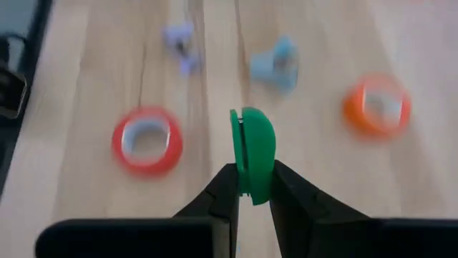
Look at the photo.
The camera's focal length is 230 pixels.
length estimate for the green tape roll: 0.04 m.
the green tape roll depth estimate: 0.09 m.
